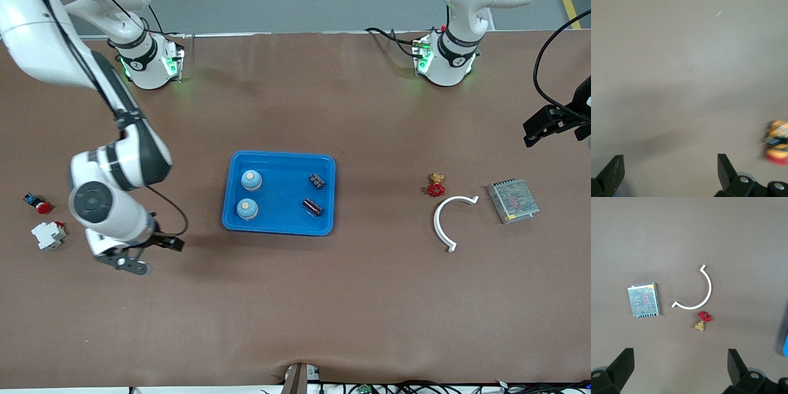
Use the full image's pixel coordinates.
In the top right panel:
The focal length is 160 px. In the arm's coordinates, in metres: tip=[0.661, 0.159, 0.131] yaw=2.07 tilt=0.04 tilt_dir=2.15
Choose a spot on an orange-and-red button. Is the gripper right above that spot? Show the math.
Orange-and-red button: at (779, 141)
Going straight down, the gripper lands at: (672, 123)
Error right in the image ~ 0.191 m
Error up in the image ~ -0.032 m
Image right, in the arm's axes = (cos(yaw), sin(yaw)) = (cos(2.07), sin(2.07)) = (-0.479, 0.878)
Image up, in the arm's axes = (-sin(yaw), cos(yaw)) = (-0.878, -0.479)
Move = error right * image right + error up * image up = 0.191 * (-0.479, 0.878) + (-0.032) * (-0.878, -0.479) = (-0.063, 0.183) m
Target = tip + move = (0.661, 0.159) + (-0.063, 0.183) = (0.598, 0.342) m
Length of the move = sqrt((-0.063)**2 + 0.183**2) = 0.194 m
Lined up (within 0.02 m)? 0.194 >= 0.02, so no
